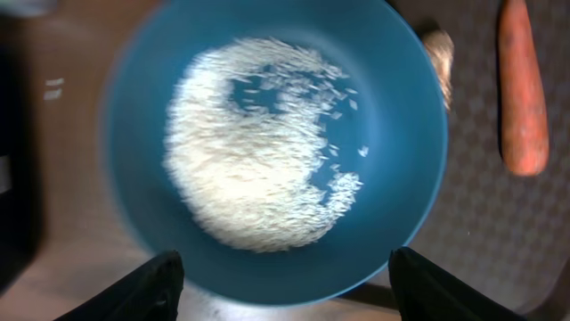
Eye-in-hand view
Estimate how far from the lens pixel 150,171 is. I need it in mm. Answer: 185
From the camera, how far is pixel 281,176, in mm? Answer: 213
Now determine: pixel 534,261 or pixel 0,53, which is farther from the camera? Answer: pixel 534,261
